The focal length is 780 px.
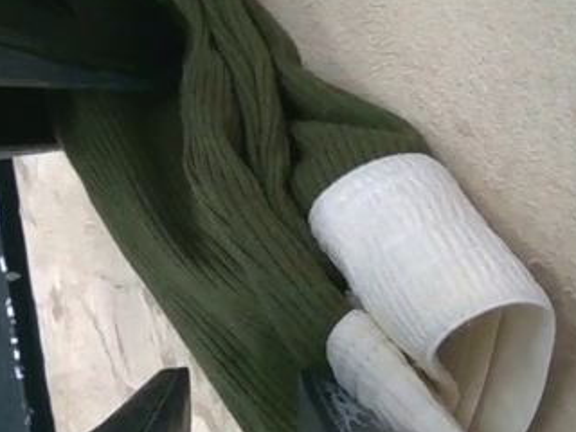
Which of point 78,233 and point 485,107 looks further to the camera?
point 78,233

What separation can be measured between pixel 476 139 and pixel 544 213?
0.057 feet

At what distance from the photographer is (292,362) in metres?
0.148

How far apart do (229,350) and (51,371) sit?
0.171 metres

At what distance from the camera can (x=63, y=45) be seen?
14.9cm

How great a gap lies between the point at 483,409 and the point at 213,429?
0.103 m

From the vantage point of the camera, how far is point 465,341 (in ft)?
0.402

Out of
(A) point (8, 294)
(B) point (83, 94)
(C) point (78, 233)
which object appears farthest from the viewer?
(A) point (8, 294)

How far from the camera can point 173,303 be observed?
0.171 metres

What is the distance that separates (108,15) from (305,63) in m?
0.043

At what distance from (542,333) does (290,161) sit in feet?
0.191

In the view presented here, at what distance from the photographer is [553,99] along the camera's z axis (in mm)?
120

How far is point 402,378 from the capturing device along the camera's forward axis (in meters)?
0.120

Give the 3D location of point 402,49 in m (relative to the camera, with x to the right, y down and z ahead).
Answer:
(0.021, -0.030, 0.142)

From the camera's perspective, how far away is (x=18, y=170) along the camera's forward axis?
0.312 metres

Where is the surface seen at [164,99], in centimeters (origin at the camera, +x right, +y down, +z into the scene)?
(-2.9, -2.7, 17.9)

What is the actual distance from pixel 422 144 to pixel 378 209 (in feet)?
0.066

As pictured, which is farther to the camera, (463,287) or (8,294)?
(8,294)

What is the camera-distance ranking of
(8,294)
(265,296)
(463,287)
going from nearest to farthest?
(463,287) < (265,296) < (8,294)

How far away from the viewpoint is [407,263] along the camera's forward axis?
4.73 inches

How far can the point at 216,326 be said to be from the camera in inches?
6.35

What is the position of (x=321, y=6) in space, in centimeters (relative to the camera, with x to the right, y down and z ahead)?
(0.7, -4.3, 15.8)

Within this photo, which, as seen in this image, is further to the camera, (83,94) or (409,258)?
(83,94)
